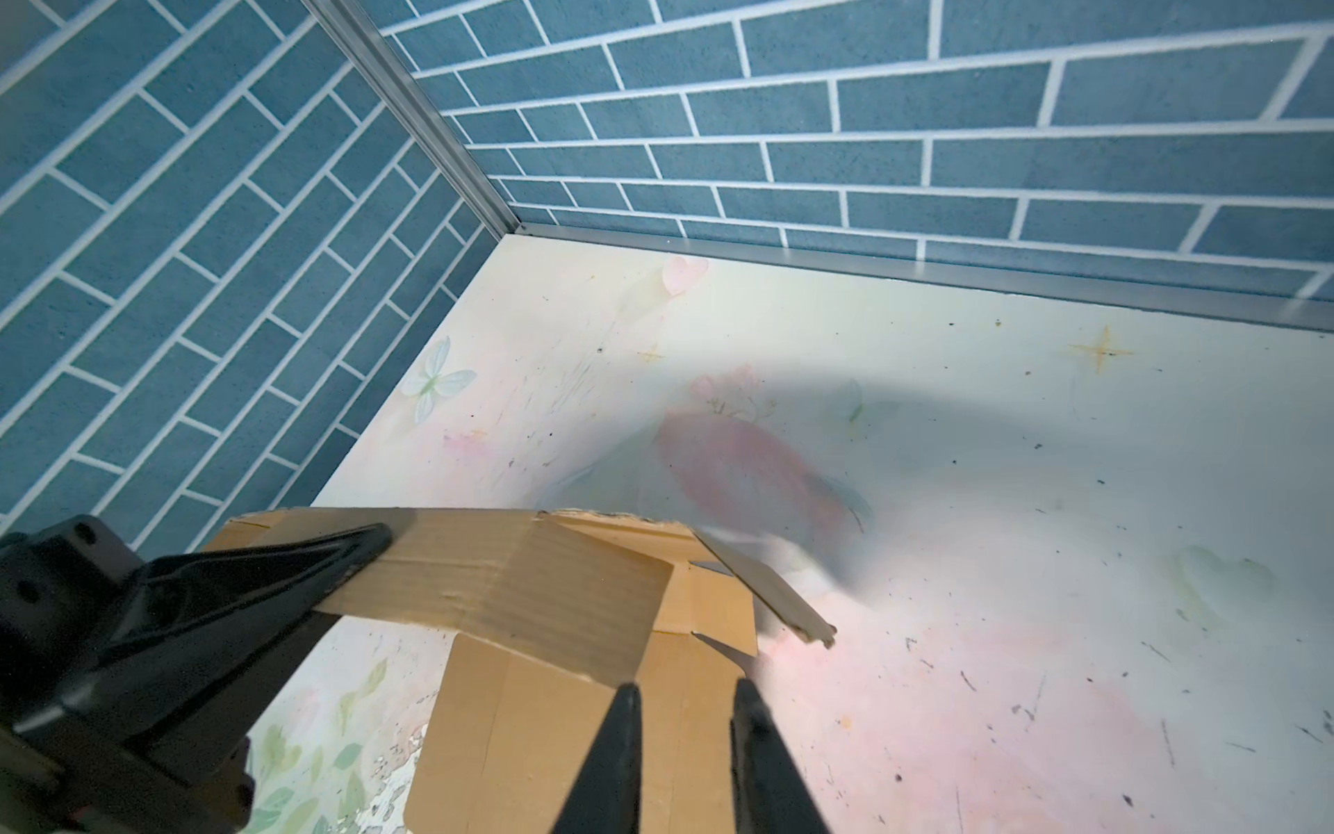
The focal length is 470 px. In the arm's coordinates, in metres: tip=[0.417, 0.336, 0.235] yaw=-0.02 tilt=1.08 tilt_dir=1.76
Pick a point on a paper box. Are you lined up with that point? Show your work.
Paper box: pixel (505, 578)
Going straight down, the gripper lands at: (817, 738)
Gap right in the image ≈ -0.070 m
Gap up in the image ≈ 0.039 m
Image right, in the arm's axes = (cos(yaw), sin(yaw)) = (cos(-0.02), sin(-0.02)) = (1.000, -0.020)
Image up, in the arm's axes = (-sin(yaw), cos(yaw)) = (0.020, 1.000)
Move = gap right * image right + gap up * image up = -0.070 * (1.000, -0.020) + 0.039 * (0.020, 1.000) = (-0.069, 0.040) m
Target = tip + move = (0.417, 0.336) + (-0.069, 0.040) = (0.348, 0.376) m
Distance to move = sqrt((-0.069)^2 + 0.040^2) = 0.080 m
Lined up (within 0.02 m)? 0.080 >= 0.02, so no
